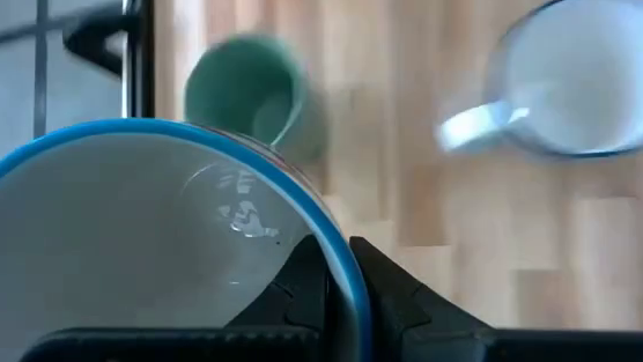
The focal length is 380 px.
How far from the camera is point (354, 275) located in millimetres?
76

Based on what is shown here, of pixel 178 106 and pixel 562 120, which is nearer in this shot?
pixel 562 120

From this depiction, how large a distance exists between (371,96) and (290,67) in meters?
0.100

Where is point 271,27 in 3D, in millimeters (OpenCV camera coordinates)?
(-48, -146, 358)

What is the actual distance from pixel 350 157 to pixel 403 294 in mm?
256

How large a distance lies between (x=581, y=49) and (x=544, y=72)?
1.9cm

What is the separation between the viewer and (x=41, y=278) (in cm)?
10.2

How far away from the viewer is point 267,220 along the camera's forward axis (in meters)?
0.121

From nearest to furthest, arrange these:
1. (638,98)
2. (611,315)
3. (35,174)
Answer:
(35,174) < (638,98) < (611,315)

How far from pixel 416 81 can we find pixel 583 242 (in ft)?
0.561

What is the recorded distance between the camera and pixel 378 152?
0.318m

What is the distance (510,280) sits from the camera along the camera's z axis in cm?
28.1

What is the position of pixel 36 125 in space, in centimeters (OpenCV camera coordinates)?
(-125.2, -24.4, 158.1)

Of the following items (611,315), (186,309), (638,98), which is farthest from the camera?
(611,315)

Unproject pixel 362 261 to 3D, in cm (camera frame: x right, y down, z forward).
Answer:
(0.9, 1.9, 8.7)

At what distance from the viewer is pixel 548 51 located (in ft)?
0.641

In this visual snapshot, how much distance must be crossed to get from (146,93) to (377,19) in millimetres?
243

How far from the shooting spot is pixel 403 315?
0.208 feet

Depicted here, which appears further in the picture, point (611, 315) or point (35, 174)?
point (611, 315)

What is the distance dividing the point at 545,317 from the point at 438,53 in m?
0.216

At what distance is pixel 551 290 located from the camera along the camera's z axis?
0.273 meters

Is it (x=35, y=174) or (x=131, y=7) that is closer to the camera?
(x=35, y=174)

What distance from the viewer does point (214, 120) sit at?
0.282 meters
